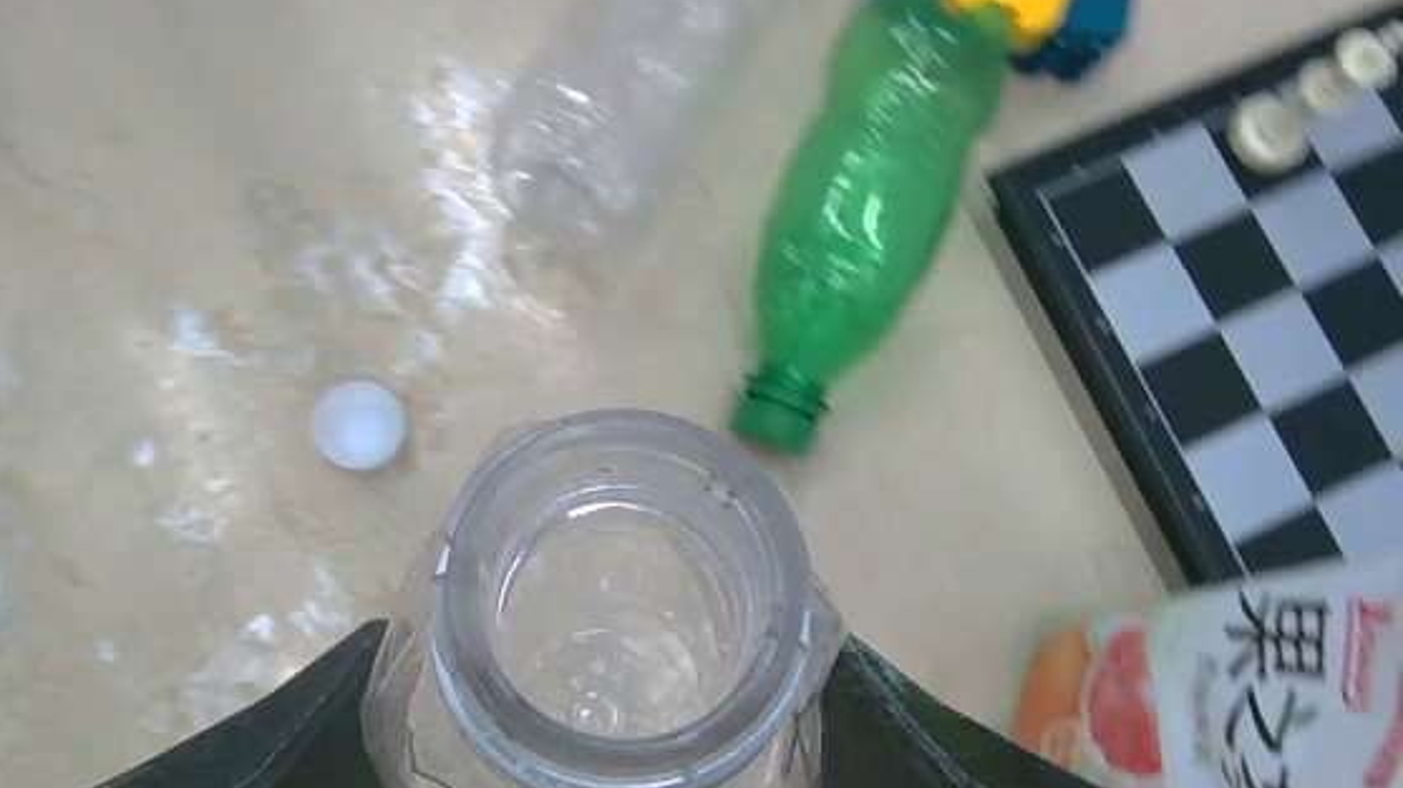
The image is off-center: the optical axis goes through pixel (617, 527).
Input: How many cm is the labelled juice bottle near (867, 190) from the camera along each axis? The axes are x right, y down, z forward; give signed x, y, z.
Output: (8.2, -11.0, 32.3)
